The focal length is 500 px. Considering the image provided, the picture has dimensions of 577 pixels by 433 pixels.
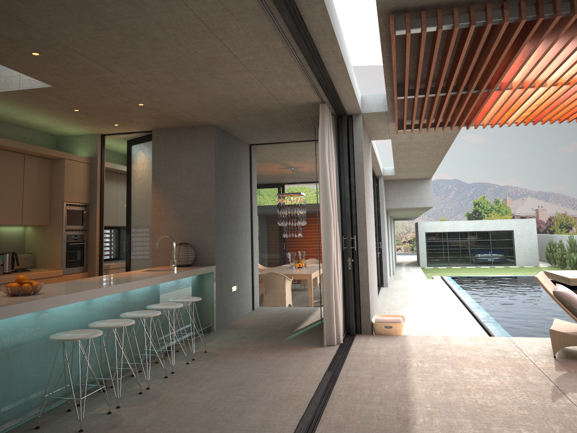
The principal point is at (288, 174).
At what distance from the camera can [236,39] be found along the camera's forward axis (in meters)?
4.16

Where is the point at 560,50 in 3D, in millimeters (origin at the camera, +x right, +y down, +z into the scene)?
(2218, -1013, 4062)

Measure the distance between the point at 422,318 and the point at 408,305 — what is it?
1.65m

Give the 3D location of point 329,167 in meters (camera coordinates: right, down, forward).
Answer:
(0.53, -0.09, 6.34)

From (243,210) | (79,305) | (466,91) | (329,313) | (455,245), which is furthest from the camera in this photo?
(455,245)

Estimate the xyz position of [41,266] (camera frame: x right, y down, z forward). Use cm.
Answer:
(-349, 130, 704)

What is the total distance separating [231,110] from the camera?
21.4ft

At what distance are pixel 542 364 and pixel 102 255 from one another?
6.08 m

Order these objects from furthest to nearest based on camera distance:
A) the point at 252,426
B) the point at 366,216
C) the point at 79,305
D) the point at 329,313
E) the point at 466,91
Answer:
the point at 366,216 > the point at 329,313 > the point at 466,91 > the point at 79,305 > the point at 252,426

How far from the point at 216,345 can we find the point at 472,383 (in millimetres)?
3000

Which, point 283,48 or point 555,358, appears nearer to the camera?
point 283,48

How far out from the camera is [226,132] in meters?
7.87

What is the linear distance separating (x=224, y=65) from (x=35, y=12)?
1.71 metres

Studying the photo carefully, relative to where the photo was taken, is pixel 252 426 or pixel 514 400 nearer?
pixel 252 426

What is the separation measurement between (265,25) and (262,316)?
18.0 feet

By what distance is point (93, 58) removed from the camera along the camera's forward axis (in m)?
4.52

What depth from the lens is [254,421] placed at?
3578mm

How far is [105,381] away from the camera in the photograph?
4.41 m

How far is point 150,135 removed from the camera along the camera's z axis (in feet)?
25.7

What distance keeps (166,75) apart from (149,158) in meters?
3.06

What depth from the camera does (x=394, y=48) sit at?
3924 mm

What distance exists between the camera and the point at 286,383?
14.7ft

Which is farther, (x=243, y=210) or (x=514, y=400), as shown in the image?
(x=243, y=210)
